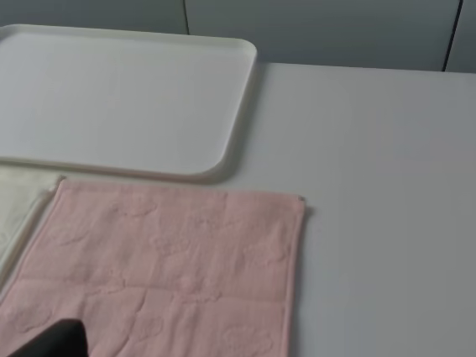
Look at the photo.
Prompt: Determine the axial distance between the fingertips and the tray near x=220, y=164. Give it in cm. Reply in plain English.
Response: I'd say 38.4 centimeters.

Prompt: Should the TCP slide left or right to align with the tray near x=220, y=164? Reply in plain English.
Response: Pretty sure it's left.

